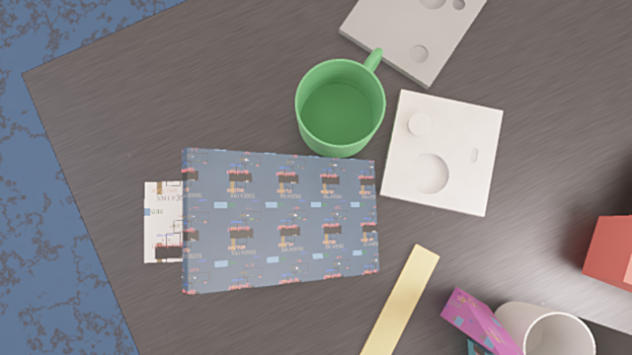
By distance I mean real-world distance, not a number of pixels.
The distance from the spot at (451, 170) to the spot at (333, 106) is 0.162 m.
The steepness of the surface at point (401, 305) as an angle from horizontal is 0°.
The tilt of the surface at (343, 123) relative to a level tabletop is 0°.
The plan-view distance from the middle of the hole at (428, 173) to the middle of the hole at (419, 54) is 0.148 m.
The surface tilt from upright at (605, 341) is 0°.
